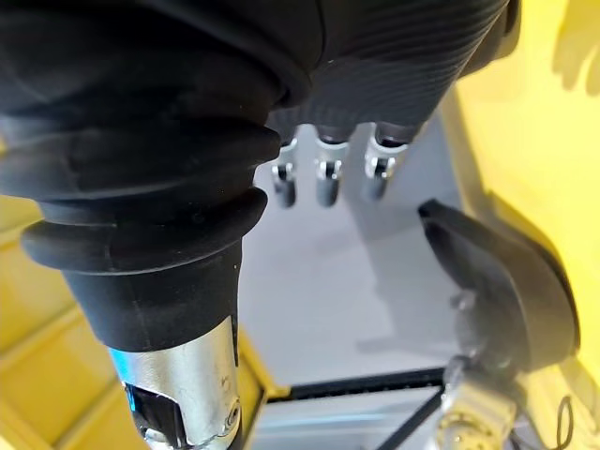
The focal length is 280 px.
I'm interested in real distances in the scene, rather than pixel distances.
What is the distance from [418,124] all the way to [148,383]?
0.133 metres

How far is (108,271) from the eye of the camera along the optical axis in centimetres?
6.1

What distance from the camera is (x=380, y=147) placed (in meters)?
0.152

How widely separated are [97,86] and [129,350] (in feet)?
0.228

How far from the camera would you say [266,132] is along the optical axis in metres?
0.069

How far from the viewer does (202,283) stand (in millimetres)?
80

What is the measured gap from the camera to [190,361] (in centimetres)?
8.9

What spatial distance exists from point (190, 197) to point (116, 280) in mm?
29

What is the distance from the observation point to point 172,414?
0.296ft

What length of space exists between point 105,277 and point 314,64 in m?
0.072

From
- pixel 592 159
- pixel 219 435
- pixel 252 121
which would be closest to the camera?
pixel 252 121

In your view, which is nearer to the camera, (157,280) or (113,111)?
(113,111)

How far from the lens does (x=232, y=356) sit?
0.329 feet

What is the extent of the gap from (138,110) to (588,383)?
356mm

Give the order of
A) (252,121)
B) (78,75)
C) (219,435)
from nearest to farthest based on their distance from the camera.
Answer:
(78,75), (252,121), (219,435)

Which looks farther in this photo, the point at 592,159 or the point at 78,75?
the point at 592,159

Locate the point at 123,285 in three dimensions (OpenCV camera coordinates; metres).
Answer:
(-0.042, 0.012, 0.071)

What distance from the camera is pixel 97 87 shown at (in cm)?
4.6

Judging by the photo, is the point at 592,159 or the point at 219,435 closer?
the point at 219,435

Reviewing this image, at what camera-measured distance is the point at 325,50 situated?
0.224 feet

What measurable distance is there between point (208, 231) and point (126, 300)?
1.20 inches

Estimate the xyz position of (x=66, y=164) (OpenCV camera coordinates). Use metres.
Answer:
(-0.040, -0.013, 0.049)

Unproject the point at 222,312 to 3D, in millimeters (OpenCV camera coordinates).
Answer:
(-22, 24, 89)
